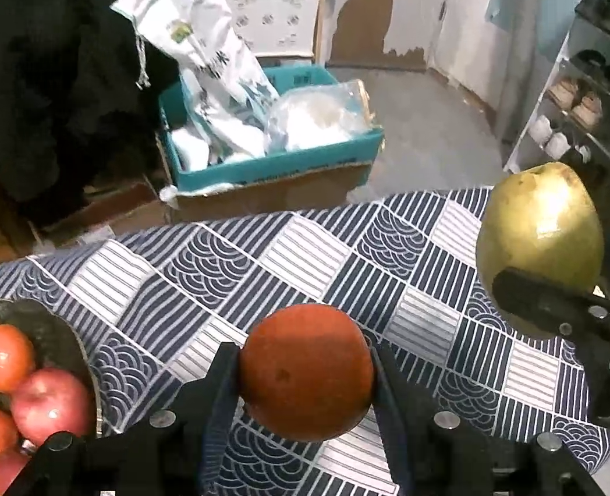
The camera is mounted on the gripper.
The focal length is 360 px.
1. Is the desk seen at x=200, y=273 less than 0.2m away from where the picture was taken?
No
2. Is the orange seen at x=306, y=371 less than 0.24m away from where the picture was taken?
Yes
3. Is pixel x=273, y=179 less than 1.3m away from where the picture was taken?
Yes
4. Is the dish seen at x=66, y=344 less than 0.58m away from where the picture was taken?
Yes
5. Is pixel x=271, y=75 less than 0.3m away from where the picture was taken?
No
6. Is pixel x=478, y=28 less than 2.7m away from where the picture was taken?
Yes
